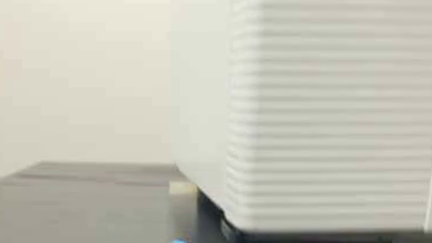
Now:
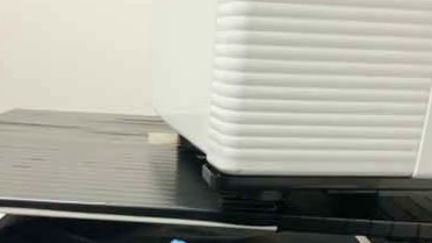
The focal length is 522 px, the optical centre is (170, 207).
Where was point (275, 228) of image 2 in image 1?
out of view
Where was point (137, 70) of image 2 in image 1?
[158, 121]
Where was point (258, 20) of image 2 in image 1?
[268, 90]
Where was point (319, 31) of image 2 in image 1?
[326, 99]
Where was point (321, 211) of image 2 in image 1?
out of view
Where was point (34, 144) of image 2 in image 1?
[61, 198]
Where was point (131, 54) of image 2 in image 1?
[152, 106]
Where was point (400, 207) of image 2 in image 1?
out of view
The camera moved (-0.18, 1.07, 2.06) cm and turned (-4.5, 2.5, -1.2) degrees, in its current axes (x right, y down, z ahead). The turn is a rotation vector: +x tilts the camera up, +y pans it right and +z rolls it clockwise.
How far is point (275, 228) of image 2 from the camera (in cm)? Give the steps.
Same point in image 1: out of view, so can't triangulate
Depth by eye ≈ 40.3 cm
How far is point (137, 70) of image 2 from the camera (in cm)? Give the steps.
Same point in image 1: (158, 121)
Lens distortion: small
Corrected for the turn = (158, 121) rotated by (4.5, -2.5, 1.2) degrees = (137, 78)
Shift in y = 78 − 70 = 8 px, too small to triangulate
Depth by eye ≈ 103.3 cm
